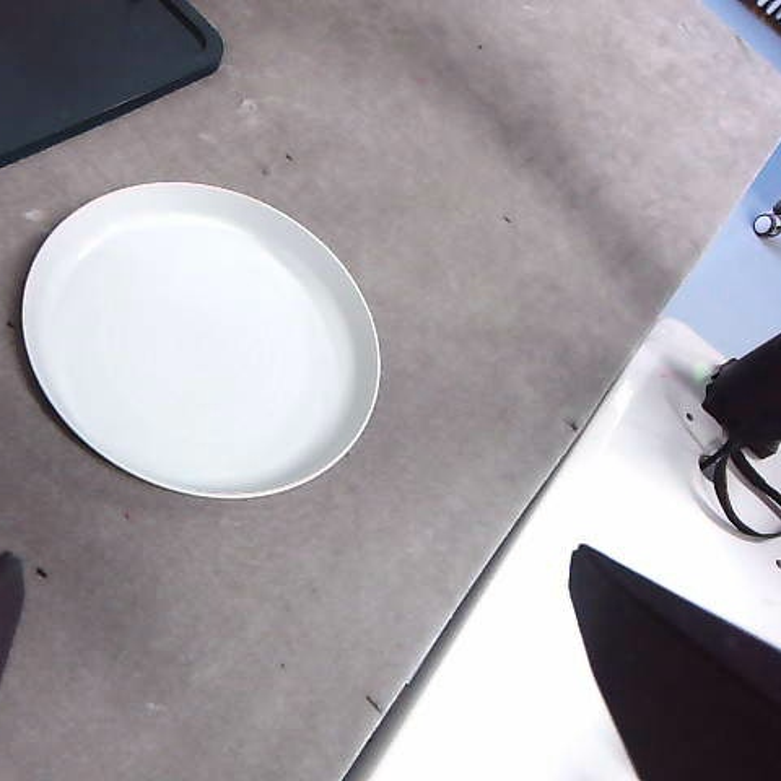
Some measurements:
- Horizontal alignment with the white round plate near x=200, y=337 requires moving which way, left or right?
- Left.
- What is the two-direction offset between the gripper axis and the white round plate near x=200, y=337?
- Left: 53 mm and down: 40 mm.
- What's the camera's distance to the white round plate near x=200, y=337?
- Roughly 394 mm.
